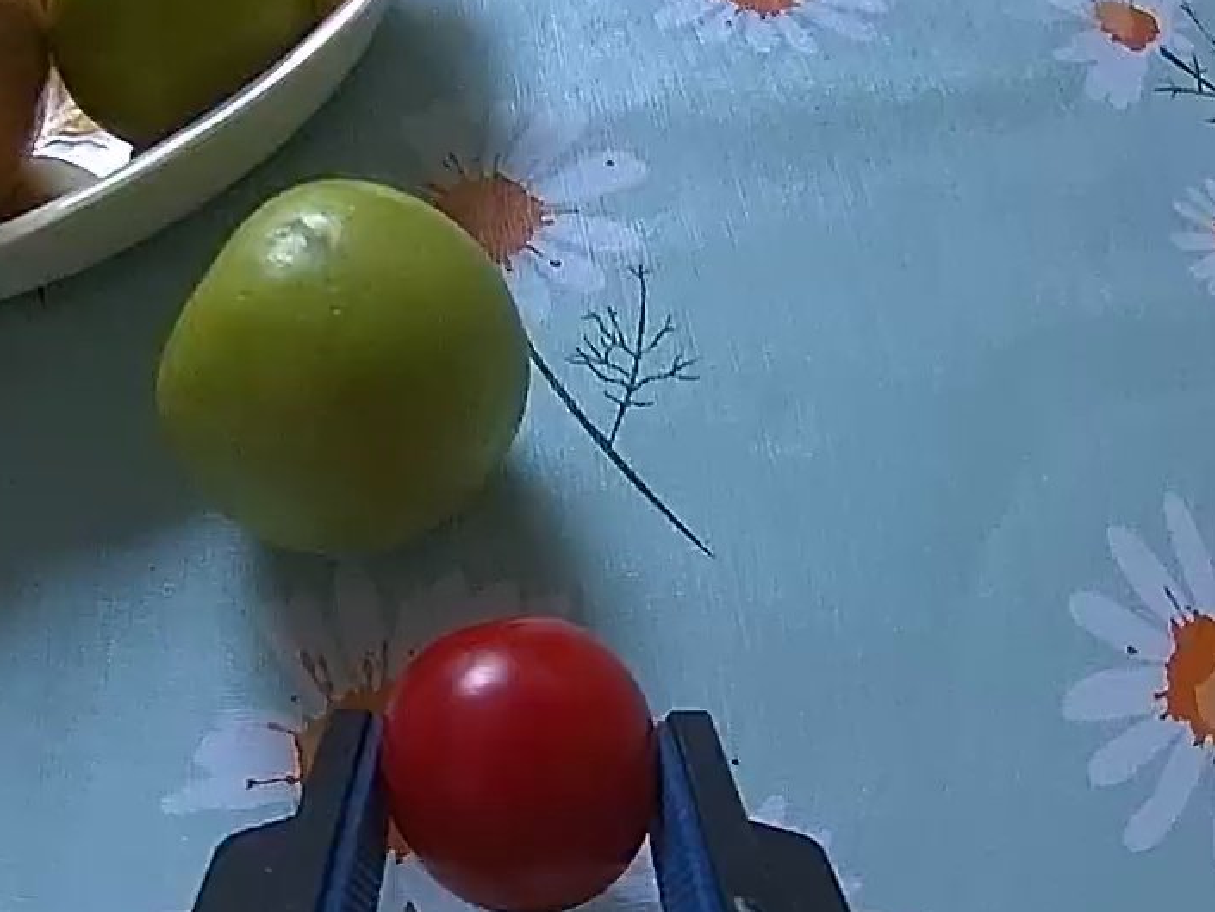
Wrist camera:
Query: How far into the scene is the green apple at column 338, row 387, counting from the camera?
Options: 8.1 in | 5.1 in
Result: 5.1 in
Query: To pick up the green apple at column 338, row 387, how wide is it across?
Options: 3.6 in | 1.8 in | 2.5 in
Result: 1.8 in
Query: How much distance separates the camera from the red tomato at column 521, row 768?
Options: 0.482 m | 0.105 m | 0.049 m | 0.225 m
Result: 0.105 m
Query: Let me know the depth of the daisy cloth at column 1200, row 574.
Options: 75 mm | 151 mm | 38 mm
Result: 151 mm
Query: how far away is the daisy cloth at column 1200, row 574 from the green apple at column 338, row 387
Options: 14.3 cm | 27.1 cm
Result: 14.3 cm
